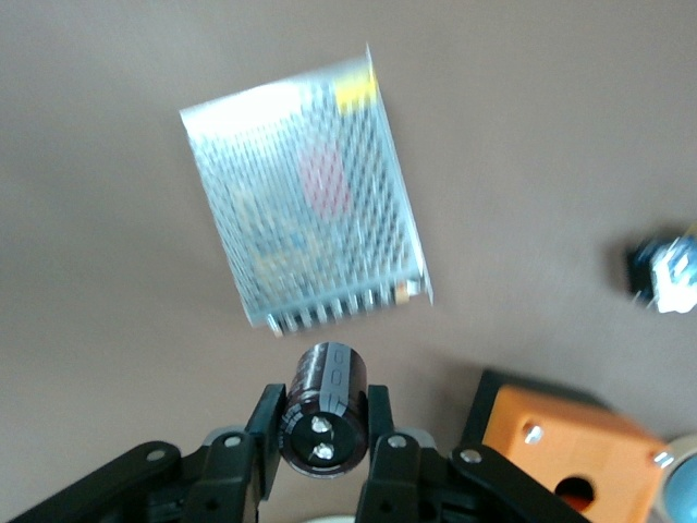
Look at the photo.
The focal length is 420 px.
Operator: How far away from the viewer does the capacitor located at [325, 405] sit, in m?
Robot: 0.134 meters
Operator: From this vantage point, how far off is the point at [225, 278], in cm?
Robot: 25.5 centimeters
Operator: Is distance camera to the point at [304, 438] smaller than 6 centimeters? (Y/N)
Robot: N
